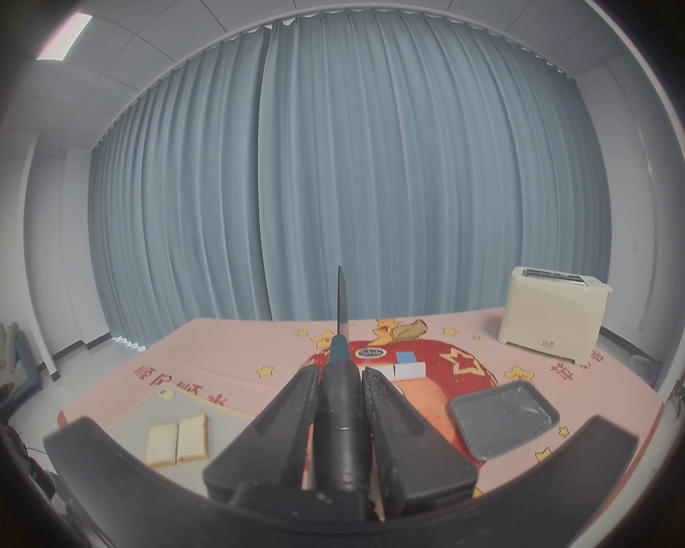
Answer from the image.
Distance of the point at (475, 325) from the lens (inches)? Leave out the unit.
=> 16.7
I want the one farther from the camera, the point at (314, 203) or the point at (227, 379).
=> point at (314, 203)
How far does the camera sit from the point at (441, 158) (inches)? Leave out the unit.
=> 31.4
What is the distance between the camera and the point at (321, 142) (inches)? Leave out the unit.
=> 34.2
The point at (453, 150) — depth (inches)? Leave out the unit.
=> 31.0
